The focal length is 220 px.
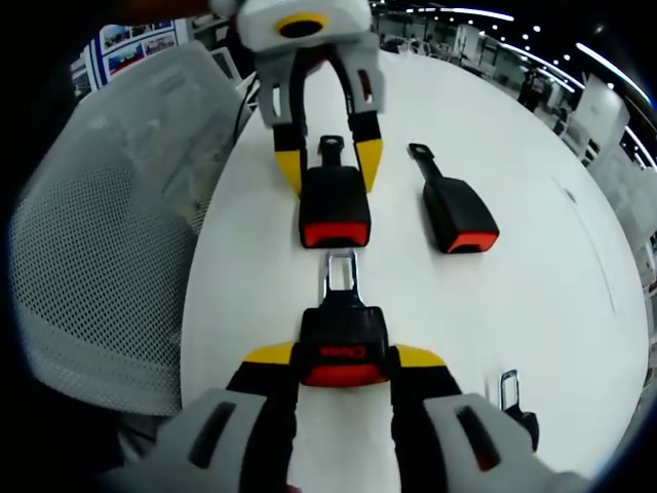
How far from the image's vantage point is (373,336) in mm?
108

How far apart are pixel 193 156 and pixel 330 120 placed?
0.188 meters

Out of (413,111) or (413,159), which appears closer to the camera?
(413,159)

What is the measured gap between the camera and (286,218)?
0.175m

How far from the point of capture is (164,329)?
131 mm

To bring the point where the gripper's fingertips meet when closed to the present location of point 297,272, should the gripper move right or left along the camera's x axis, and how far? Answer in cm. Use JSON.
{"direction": "left", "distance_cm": 3.1}

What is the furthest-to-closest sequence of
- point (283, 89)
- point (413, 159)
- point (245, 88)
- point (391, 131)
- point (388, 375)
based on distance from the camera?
point (245, 88) → point (391, 131) → point (413, 159) → point (283, 89) → point (388, 375)

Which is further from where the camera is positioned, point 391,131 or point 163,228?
point 391,131

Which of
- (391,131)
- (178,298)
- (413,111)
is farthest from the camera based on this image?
(413,111)

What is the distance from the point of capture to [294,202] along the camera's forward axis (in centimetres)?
18.4

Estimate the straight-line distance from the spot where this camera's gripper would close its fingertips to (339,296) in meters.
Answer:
0.034

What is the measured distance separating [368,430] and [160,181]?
10.70 inches

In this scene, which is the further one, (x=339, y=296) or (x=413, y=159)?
(x=413, y=159)

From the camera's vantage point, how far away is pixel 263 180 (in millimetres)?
200

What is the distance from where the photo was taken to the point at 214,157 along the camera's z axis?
23.1cm

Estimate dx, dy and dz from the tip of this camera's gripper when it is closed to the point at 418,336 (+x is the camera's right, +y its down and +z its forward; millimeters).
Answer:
(50, -5, 2)

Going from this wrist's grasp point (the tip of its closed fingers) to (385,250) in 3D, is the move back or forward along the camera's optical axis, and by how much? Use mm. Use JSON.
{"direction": "forward", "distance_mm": 35}

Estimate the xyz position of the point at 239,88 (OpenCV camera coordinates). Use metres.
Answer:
(-0.314, -0.530, 0.513)

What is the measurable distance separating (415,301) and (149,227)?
22.9 cm

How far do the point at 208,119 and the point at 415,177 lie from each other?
0.278m

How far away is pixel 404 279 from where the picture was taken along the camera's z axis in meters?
0.148

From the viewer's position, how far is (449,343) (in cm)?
12.4

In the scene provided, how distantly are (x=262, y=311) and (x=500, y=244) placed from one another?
21.4 centimetres

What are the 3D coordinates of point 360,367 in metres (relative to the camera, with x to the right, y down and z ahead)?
(0.013, 0.060, 0.099)

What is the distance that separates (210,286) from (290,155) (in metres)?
0.116

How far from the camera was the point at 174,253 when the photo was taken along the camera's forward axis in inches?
6.46

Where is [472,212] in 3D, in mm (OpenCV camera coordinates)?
(108, -30, 145)
